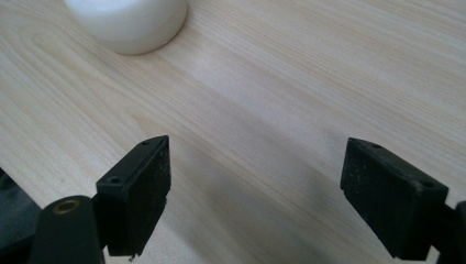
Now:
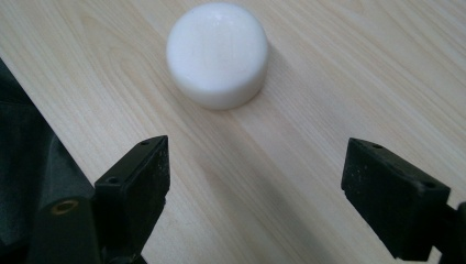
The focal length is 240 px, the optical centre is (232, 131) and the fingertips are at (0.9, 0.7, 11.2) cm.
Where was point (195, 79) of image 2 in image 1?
[91, 3]
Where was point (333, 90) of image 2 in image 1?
[267, 5]
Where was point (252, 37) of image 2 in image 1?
out of view
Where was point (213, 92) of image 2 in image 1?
[114, 11]
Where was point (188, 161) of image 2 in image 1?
[117, 114]
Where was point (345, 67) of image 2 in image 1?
out of view
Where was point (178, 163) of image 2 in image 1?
[106, 119]
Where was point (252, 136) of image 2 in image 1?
[186, 71]
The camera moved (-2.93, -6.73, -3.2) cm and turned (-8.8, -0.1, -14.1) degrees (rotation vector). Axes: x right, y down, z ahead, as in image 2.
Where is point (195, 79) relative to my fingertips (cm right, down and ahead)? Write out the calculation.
Match in image 1: (91, 3)
Lens distortion: small
Corrected for the turn = (91, 3) rotated by (8.8, 0.1, 14.1) degrees = (120, -84)
Shift in y = -84 - 79 = -163 px
Pixels from centre = -84 - 131 = -215 px
Depth = (focal length * move down - pixels from centre * move ahead) / shift = (240 * (-6.73) - (-215) * (-3.2)) / (-163) = (-1615.2 - 688) / (-163) = -2303.2 / (-163) = 14.1 cm
Right of the camera = (x - centre x) * depth / focal length = (195 - 232) * 14.1 / 240 = -2.2 cm
Down from the camera = (y - centre y) * depth / focal length = (79 - 131) * 14.1 / 240 = -3.1 cm
From the fingertips = (right, down, depth) - fingertips = (-2.2, -3.1, 14.1) - (0.9, 0.7, 11.2) = (-3.1, -3.8, 2.9) cm
If I closed now, would that point be between the fingertips? no
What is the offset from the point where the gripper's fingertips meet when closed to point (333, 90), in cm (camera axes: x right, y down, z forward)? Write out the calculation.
Match in image 1: (267, 5)
Lens distortion: small
Corrected for the turn = (267, 5) rotated by (8.8, 0.1, 14.1) degrees = (308, -32)
Shift in y = -32 - 90 = -122 px
Pixels from centre = -32 - 131 = -163 px
Depth = (focal length * move down - pixels from centre * move ahead) / shift = (240 * (-6.73) - (-163) * (-3.2)) / (-122) = (-1615.2 - 521.6) / (-122) = -2136.8 / (-122) = 17.5 cm
Right of the camera = (x - centre x) * depth / focal length = (333 - 232) * 17.5 / 240 = 7.4 cm
Down from the camera = (y - centre y) * depth / focal length = (90 - 131) * 17.5 / 240 = -3.0 cm
From the fingertips = (right, down, depth) - fingertips = (7.4, -3.0, 17.5) - (0.9, 0.7, 11.2) = (6.5, -3.7, 6.3) cm
If I closed now, would that point be between the fingertips? no
